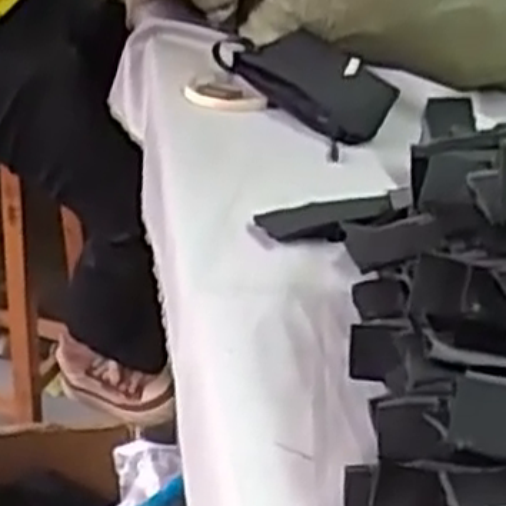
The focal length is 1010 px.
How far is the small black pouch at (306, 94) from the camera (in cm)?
101.9
